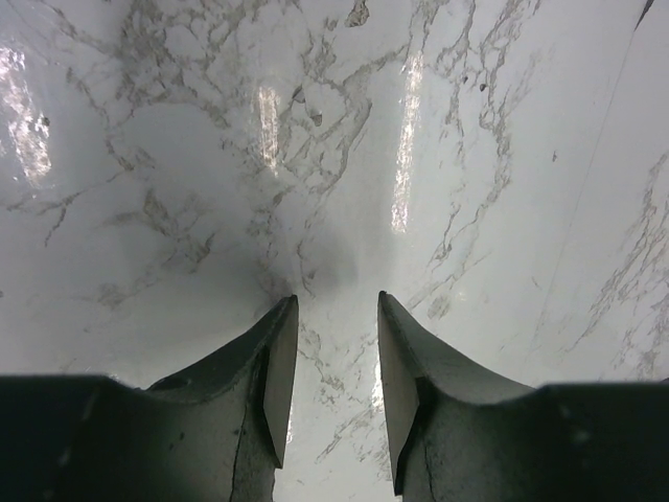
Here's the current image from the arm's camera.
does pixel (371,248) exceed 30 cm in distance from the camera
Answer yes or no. No.
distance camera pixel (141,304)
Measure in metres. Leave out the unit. 0.127
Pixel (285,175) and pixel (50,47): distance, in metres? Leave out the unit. 0.065
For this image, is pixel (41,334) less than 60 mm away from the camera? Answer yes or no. No.
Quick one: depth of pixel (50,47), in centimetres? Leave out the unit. 9.1
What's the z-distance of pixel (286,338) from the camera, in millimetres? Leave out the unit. 112
